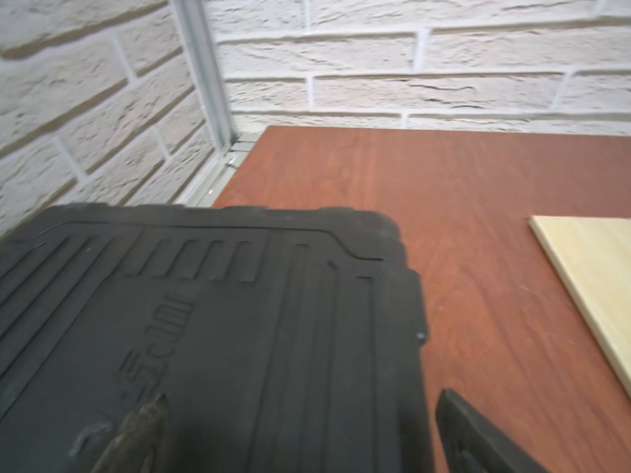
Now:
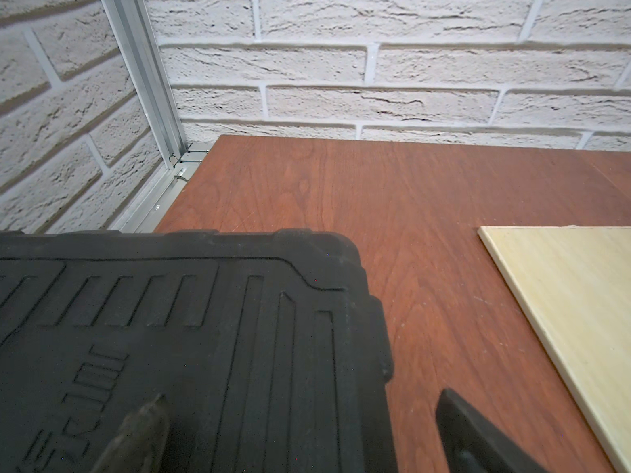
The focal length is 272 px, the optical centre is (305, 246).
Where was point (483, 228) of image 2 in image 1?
[535, 218]
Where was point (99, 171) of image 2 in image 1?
[162, 158]
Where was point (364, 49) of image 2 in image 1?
[413, 35]
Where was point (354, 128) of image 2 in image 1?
[400, 117]
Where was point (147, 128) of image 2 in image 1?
[203, 119]
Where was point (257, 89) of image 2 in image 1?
[305, 80]
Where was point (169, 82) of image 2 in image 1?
[223, 76]
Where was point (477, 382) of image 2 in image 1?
[517, 368]
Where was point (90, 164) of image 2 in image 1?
[156, 151]
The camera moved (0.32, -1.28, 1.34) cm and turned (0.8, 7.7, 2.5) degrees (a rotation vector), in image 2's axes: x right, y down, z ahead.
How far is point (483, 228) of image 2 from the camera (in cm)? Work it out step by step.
Match in image 1: (535, 218)
Lens distortion: small
Corrected for the turn = (535, 218) rotated by (-0.8, -7.7, -2.5) degrees = (477, 216)
Shift in y = 216 - 228 = -12 px
Pixels from centre = 216 - 246 = -30 px
Depth = (focal length × move down - pixels from centre × move ahead) / shift = (272 × (-1.28) - (-30) × 1.34) / (-12) = (-348.16 - (-40.2)) / (-12) = -307.96 / (-12) = 25.7 cm
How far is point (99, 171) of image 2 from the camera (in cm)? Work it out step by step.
Match in image 1: (162, 158)
Lens distortion: small
Corrected for the turn = (162, 158) rotated by (-0.8, -7.7, -2.5) degrees = (108, 162)
Shift in x = 108 - 99 = 9 px, too small to triangulate
Estimated depth ≈ 31.5 cm
